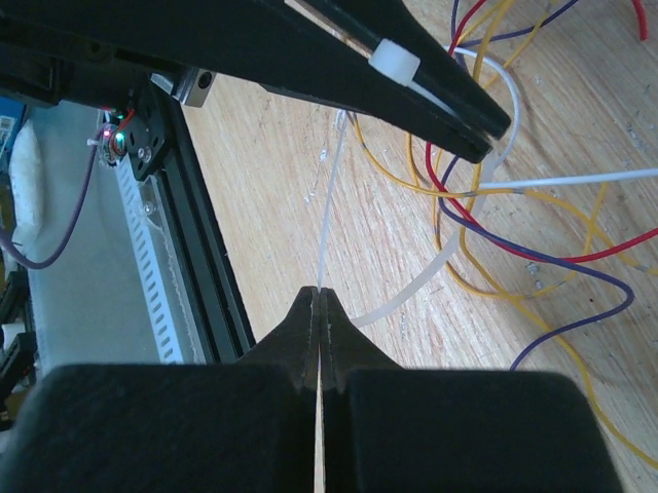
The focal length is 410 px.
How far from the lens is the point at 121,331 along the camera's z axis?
41.8cm

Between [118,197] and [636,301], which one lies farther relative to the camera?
[118,197]

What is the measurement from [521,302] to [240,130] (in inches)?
8.83

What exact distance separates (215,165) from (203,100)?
0.616 feet

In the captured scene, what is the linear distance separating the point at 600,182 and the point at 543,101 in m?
0.041

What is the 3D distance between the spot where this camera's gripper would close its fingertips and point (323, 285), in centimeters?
9.3

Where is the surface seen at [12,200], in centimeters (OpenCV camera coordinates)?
(-53.7, -8.2, 67.2)

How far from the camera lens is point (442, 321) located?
0.631 feet

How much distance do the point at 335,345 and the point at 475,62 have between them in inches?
5.60

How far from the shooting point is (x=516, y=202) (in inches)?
6.74

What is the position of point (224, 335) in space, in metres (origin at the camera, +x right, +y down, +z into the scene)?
(-0.080, 0.065, 0.303)

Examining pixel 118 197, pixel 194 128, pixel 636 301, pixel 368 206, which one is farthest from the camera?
pixel 118 197

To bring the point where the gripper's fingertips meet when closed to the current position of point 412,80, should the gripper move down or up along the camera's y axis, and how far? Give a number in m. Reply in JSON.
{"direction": "up", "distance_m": 0.055}

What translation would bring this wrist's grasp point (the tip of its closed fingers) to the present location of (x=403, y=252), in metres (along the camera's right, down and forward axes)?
(0.042, -0.016, 0.058)

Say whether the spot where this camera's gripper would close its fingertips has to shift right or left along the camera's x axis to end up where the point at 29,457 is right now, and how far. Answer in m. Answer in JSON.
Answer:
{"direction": "left", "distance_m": 0.016}

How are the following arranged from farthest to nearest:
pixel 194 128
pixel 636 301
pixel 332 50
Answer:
pixel 194 128
pixel 636 301
pixel 332 50

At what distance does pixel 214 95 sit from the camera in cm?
32.1

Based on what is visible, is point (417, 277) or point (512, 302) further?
point (417, 277)

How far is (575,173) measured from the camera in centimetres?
15.7

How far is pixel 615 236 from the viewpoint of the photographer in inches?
5.84

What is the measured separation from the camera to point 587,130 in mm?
155

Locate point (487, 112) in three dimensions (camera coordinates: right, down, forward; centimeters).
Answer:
(3.8, -3.3, 9.7)

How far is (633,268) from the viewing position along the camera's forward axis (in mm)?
144

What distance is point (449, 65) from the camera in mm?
89

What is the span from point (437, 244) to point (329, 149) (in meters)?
0.090

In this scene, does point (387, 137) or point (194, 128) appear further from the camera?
point (194, 128)

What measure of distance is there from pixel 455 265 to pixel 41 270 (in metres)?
0.645
